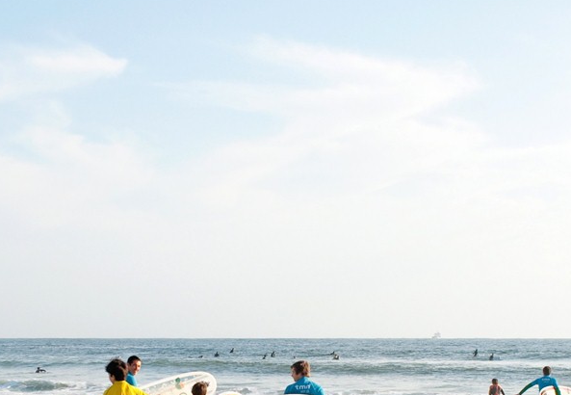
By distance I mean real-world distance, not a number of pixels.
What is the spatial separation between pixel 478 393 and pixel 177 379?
20619 millimetres

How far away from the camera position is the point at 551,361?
174ft

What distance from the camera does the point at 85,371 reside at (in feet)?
149

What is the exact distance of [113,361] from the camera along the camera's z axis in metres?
9.15

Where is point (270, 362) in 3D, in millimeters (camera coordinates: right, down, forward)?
(-890, 9496, 51149)

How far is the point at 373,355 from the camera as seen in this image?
219 ft

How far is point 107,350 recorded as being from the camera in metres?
77.8

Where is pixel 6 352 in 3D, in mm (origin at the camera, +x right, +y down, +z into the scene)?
(-22338, 12375, 70426)

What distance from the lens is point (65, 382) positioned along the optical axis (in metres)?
35.4

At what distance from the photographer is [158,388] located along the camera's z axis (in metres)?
12.9

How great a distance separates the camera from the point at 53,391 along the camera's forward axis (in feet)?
109

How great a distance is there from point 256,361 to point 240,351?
2250 centimetres

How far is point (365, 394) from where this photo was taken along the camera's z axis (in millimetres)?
30587

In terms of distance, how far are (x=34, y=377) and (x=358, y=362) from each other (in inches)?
790

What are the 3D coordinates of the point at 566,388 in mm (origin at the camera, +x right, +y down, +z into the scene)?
(7162, 4892, 23047)

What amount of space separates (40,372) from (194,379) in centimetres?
3252

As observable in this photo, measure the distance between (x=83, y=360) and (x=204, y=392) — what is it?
48.4 m

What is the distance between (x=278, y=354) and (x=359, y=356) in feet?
21.5
